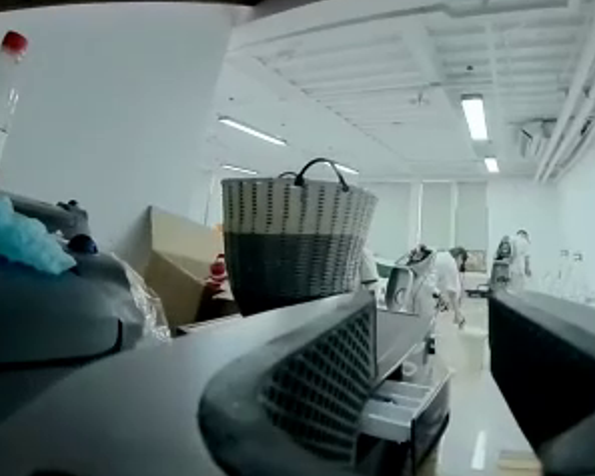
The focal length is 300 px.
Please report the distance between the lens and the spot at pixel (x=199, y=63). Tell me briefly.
The z-distance from the camera to the spot at pixel (x=199, y=63) is 176 centimetres.
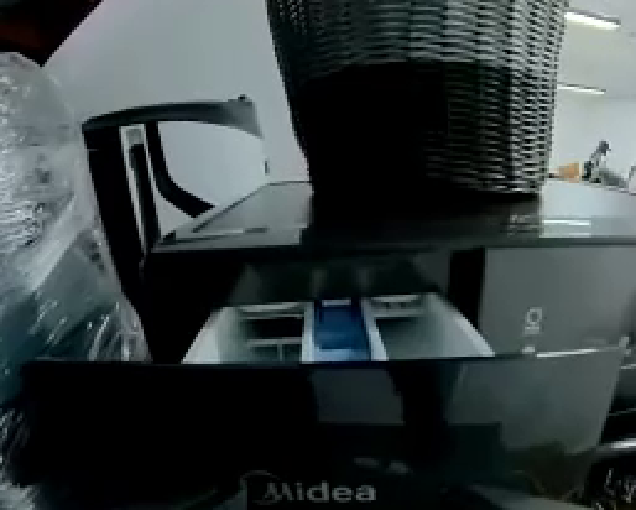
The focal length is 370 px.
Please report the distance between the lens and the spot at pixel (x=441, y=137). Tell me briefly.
The z-distance from the camera to the spot at pixel (x=441, y=137) is 37 centimetres.
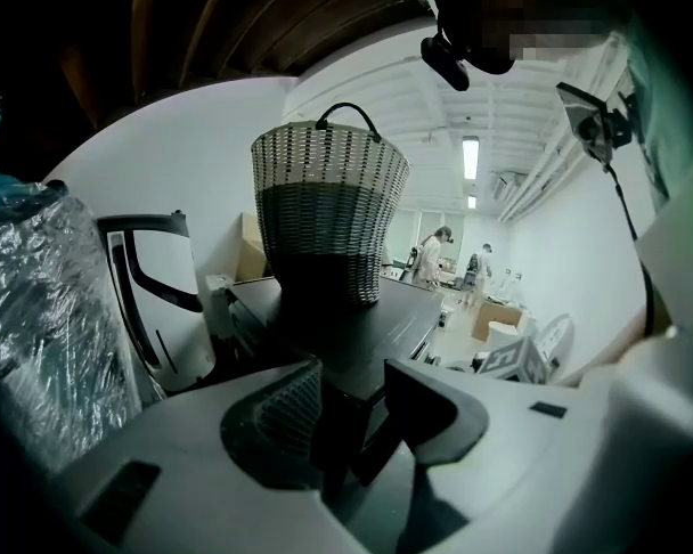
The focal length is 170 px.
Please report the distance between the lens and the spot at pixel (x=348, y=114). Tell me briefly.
The z-distance from the camera to the spot at pixel (x=348, y=114) is 177 centimetres.
